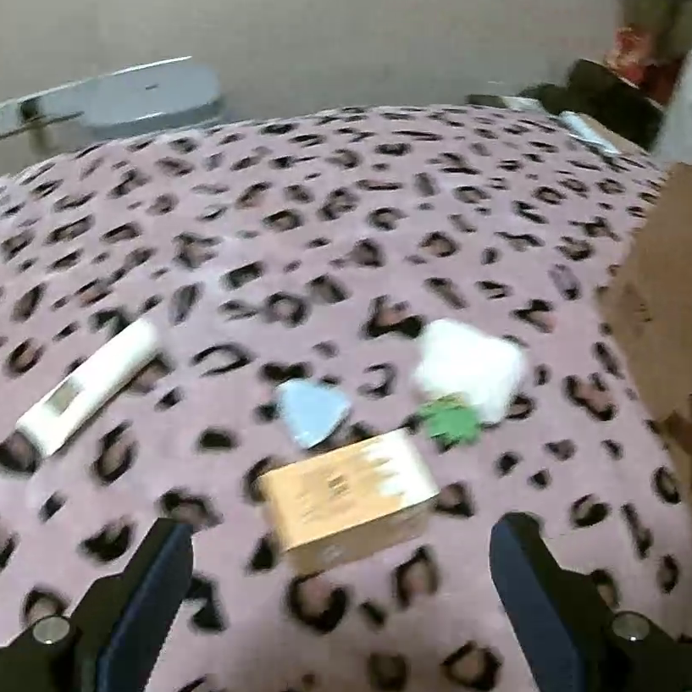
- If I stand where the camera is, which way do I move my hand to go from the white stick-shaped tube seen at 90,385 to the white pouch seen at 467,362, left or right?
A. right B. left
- A. right
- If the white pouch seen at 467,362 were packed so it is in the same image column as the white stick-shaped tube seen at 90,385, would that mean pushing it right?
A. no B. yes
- A. no
